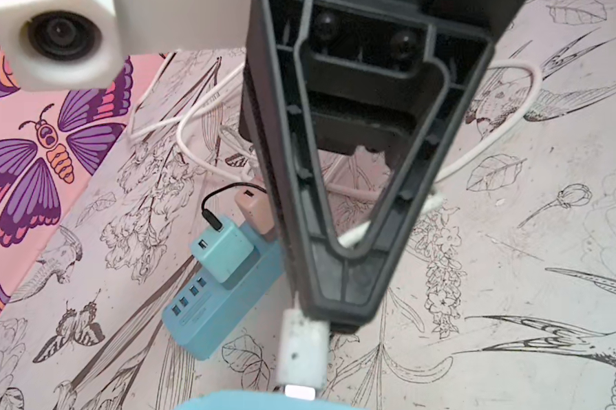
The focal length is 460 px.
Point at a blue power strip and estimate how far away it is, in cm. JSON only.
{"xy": [207, 309], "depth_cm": 39.3}
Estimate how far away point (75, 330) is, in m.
0.499
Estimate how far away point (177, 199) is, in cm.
55.8
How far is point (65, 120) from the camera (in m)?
0.691
